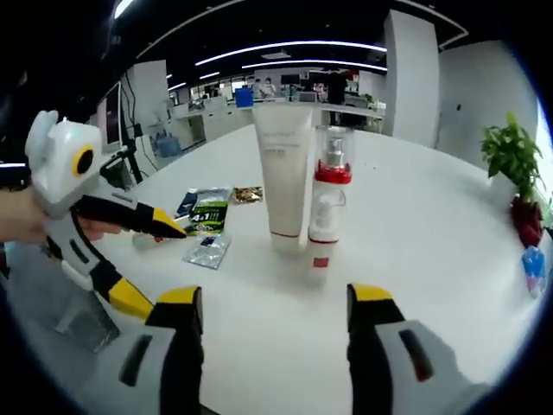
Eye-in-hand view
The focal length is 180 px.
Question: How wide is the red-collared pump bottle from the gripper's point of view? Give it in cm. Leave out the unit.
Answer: 2.9

